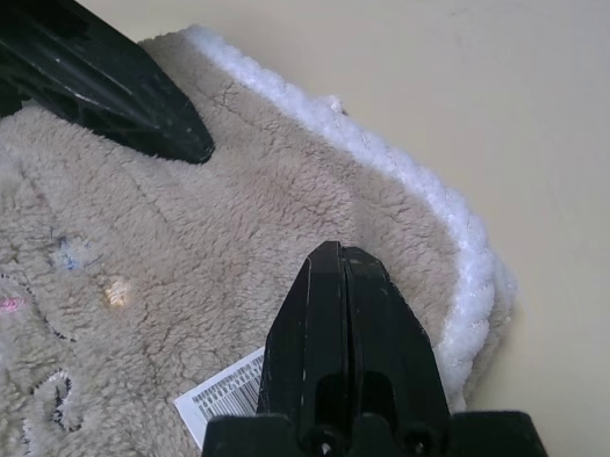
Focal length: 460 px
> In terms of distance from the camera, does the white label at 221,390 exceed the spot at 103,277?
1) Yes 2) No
2) No
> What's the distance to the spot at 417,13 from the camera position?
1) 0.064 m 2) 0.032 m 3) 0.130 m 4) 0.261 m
4) 0.261 m
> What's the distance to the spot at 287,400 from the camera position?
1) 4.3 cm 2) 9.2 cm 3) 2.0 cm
2) 9.2 cm
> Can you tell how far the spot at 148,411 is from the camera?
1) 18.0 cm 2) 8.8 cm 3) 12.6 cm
3) 12.6 cm
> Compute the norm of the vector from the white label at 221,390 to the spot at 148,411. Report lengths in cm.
2.1 cm.
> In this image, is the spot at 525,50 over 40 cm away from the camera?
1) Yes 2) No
2) No
